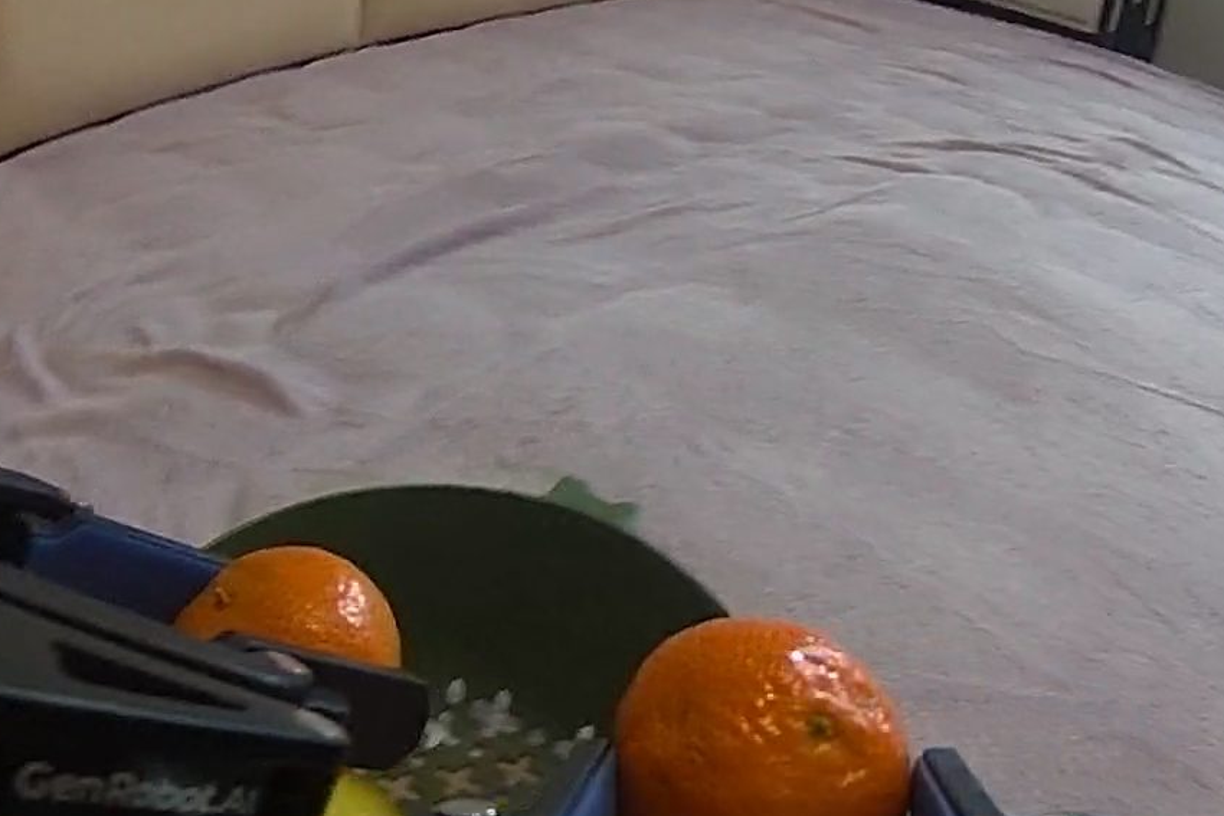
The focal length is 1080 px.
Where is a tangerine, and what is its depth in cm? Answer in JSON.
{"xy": [765, 764], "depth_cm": 12.8}
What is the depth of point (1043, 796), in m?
0.37
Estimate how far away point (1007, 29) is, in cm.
147.8
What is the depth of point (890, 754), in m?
0.14
